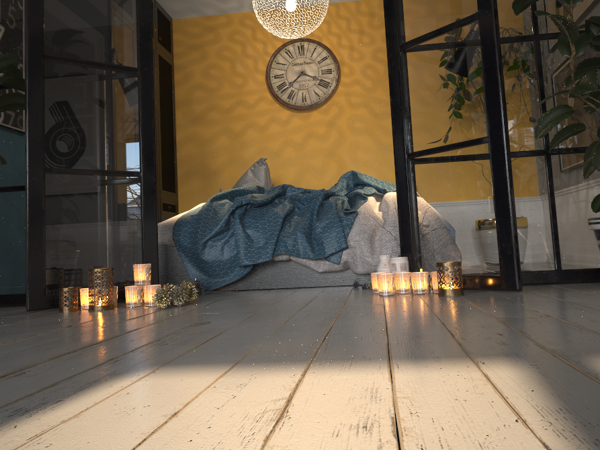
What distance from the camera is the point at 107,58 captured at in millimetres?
3013

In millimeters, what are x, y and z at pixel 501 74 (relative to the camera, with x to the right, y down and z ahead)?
(859, -640, 2499)

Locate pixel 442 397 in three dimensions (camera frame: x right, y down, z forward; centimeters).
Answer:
(21, 25, 89)

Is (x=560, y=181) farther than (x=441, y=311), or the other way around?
(x=560, y=181)

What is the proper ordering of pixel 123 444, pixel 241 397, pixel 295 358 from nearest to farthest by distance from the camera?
pixel 123 444
pixel 241 397
pixel 295 358

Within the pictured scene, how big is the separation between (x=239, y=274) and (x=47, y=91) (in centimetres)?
143

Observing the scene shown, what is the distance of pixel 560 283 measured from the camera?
2853 mm

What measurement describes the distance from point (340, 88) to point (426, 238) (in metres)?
3.17

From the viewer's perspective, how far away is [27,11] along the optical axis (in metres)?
2.77

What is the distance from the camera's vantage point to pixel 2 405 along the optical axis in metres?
0.99

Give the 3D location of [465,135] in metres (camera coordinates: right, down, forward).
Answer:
(0.75, -0.40, 2.65)

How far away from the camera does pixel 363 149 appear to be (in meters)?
5.66

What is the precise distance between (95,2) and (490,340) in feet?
8.54

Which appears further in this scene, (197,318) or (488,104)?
(488,104)

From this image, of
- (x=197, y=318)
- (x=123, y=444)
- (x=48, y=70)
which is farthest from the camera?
(x=48, y=70)

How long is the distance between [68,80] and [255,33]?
3263mm

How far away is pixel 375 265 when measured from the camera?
3.30 meters

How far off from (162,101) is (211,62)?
0.70m

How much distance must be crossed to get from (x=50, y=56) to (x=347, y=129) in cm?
330

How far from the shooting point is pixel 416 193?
2.90 m

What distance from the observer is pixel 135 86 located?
10.2 ft

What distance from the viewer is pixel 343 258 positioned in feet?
11.0

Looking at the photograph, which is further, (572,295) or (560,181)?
(560,181)
